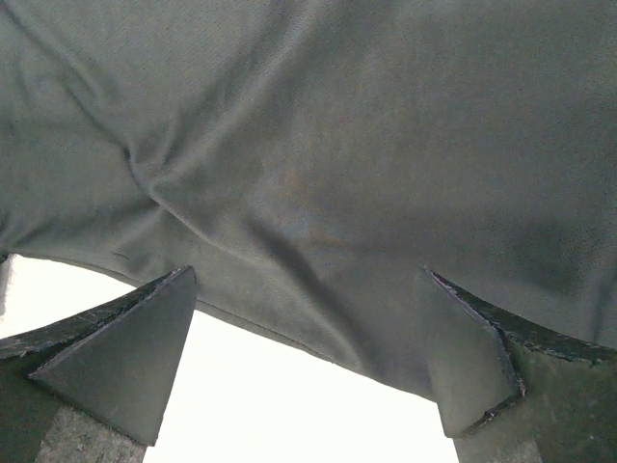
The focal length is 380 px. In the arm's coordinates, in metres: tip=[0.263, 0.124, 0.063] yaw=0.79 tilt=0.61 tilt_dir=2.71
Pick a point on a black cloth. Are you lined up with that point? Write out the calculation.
Black cloth: at (309, 151)
Spot straight below the gripper: (332, 233)
Gap right in the image ≈ -0.011 m
Gap up in the image ≈ 0.042 m
Image right, in the arm's axes = (cos(yaw), sin(yaw)) = (cos(0.79), sin(0.79)) = (0.704, 0.710)
Image up, in the arm's axes = (-sin(yaw), cos(yaw)) = (-0.710, 0.704)
Move = gap right × image right + gap up × image up = -0.011 × (0.704, 0.710) + 0.042 × (-0.710, 0.704) = (-0.038, 0.022) m
Target = tip + move = (0.263, 0.124) + (-0.038, 0.022) = (0.225, 0.146) m
Distance to move = √((-0.038)² + 0.022²) = 0.044 m
Lined up (within 0.02 m)? 0.044 ≥ 0.02, so no
